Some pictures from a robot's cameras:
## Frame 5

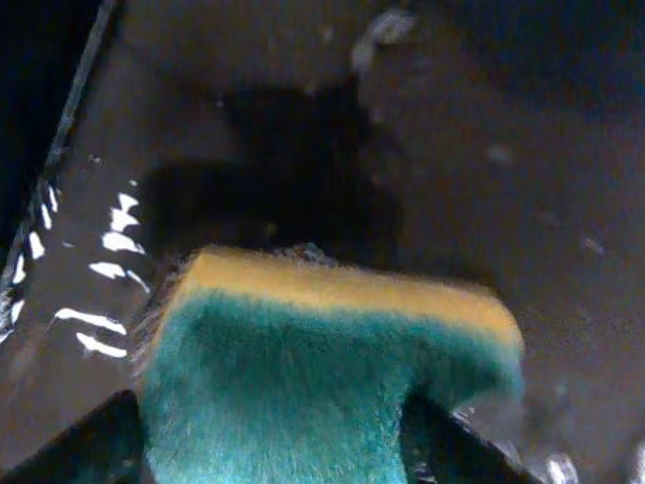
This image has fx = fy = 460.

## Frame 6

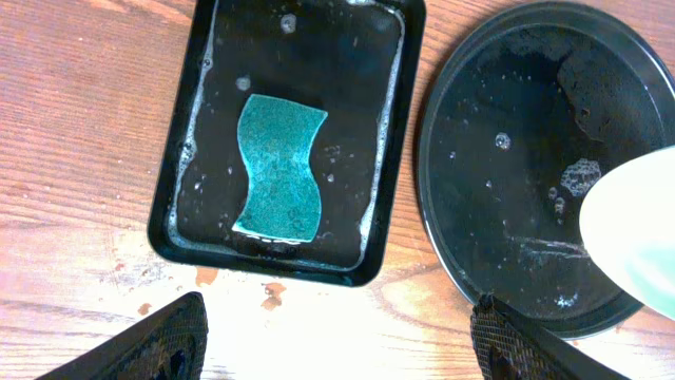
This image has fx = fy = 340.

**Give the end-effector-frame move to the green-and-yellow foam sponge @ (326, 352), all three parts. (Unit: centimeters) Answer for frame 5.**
right by 1.1, up by 2.0, back by 0.4

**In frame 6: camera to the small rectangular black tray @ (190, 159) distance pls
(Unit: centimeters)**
28.7

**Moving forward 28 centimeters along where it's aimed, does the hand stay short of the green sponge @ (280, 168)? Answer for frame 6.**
no

